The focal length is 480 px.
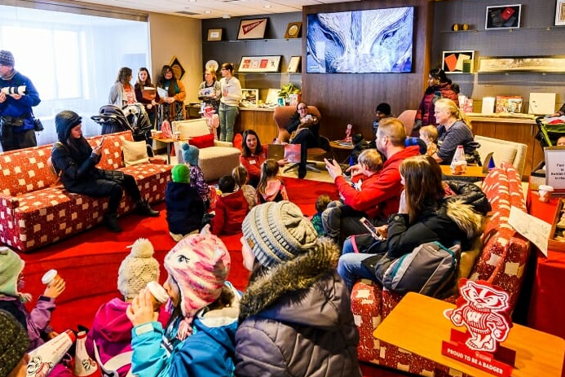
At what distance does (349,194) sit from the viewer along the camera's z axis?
3278 mm

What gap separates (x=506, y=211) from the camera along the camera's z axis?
2415mm

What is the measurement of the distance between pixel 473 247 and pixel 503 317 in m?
1.02

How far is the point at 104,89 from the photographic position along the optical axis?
9127mm

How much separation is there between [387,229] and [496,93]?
5707 millimetres

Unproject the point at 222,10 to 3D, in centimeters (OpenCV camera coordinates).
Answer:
(-109, -334, 928)

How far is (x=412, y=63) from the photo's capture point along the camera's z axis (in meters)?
7.57

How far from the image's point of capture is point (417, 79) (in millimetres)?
7575

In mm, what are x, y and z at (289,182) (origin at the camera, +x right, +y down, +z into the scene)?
(119, -78, 6834)

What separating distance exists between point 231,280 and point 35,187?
2.42 metres

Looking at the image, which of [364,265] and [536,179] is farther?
[536,179]

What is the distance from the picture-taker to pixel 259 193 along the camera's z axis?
4.71 metres

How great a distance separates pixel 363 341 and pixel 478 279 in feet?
2.34

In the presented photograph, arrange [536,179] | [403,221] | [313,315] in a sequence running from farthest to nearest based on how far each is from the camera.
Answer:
[536,179] → [403,221] → [313,315]

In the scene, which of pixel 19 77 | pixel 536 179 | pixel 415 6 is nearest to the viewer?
pixel 536 179

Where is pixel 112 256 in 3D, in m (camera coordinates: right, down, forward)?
(-1.45, 0.60, 4.26)

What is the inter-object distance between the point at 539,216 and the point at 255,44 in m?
8.49

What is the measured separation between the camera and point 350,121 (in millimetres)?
8397

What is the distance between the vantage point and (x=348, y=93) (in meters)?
8.33

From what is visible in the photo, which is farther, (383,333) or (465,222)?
(465,222)

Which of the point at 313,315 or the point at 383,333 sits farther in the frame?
the point at 383,333

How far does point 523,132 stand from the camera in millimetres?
6649

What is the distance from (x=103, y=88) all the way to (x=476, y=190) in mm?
8020
